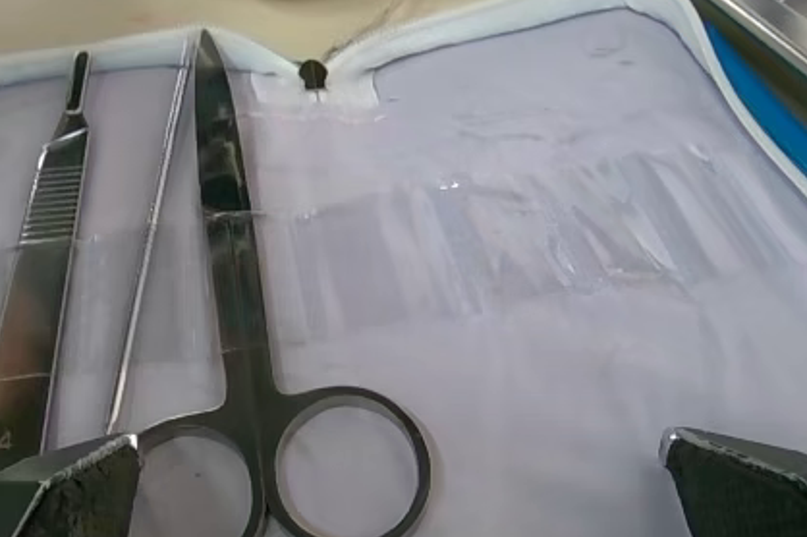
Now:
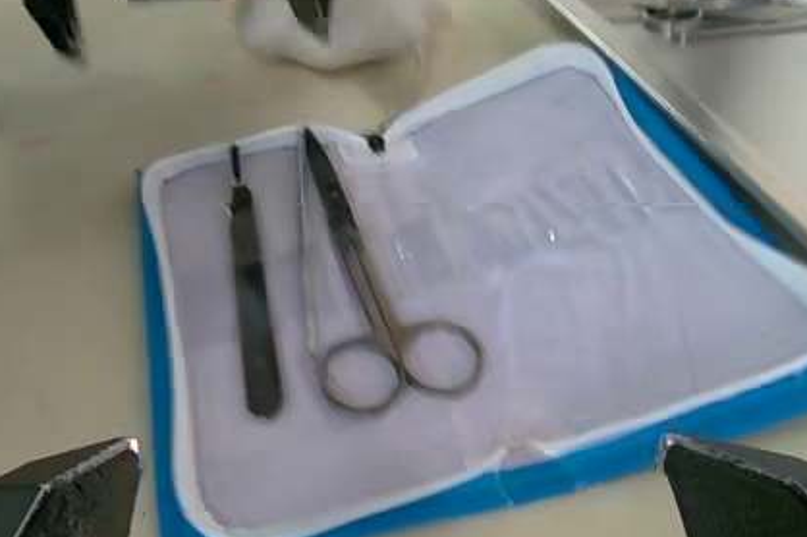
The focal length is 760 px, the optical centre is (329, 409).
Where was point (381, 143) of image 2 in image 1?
[321, 76]
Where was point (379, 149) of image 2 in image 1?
[316, 85]
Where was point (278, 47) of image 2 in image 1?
out of view
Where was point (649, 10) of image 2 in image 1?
out of view
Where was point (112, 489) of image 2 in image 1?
on the gripper
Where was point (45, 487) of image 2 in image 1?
on the gripper
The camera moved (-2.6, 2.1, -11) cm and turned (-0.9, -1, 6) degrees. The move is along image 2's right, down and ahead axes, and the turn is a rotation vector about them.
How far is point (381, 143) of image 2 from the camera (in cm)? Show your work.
In image 1: (321, 76)
Lens distortion: small
Corrected for the turn = (321, 76) rotated by (0.9, 1, -6) degrees = (299, 64)
Parallax in x = 299 - 381 = -82 px
Pixels from centre = 299 - 329 = -30 px
Depth = (focal length × move right - pixels from centre × move ahead) / parallax = (760 × (-2.6) - (-30) × (-11)) / (-82) = (-1976 - 330) / (-82) = -2306 / (-82) = 28.1 cm
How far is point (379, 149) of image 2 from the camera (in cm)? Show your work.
In image 1: (316, 85)
Lens distortion: small
Corrected for the turn = (316, 85) rotated by (0.9, 1, -6) degrees = (295, 73)
Parallax in x = 295 - 379 = -84 px
Pixels from centre = 295 - 329 = -34 px
Depth = (focal length × move right - pixels from centre × move ahead) / parallax = (760 × (-2.6) - (-34) × (-11)) / (-84) = (-1976 - 374) / (-84) = -2350 / (-84) = 28.0 cm
